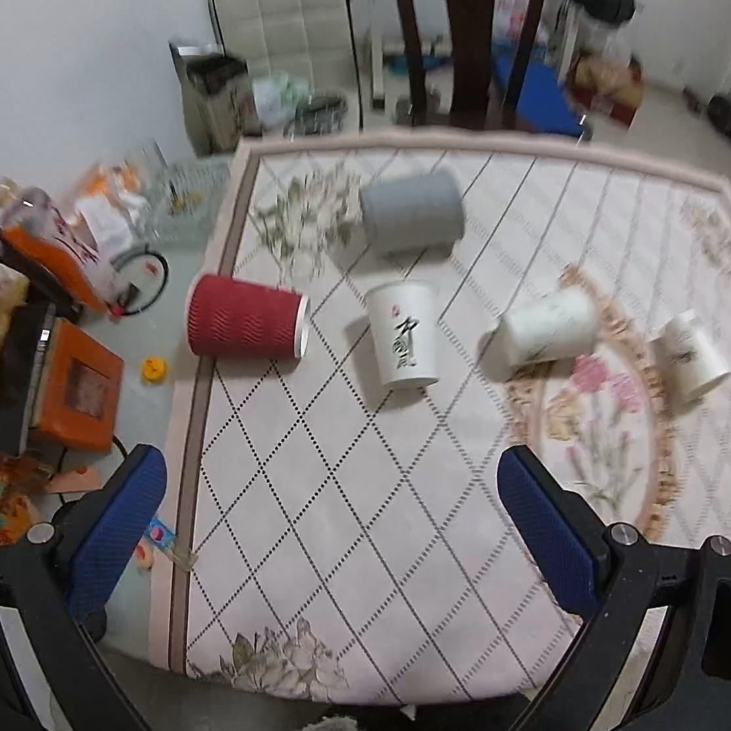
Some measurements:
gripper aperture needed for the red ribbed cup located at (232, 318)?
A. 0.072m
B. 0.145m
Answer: A
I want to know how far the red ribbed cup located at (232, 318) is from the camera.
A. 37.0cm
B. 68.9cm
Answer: A
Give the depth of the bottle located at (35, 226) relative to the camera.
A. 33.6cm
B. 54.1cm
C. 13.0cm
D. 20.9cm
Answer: A
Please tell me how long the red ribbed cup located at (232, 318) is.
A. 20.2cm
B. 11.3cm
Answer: B
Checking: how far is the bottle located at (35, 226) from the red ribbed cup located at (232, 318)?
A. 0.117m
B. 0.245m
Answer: B
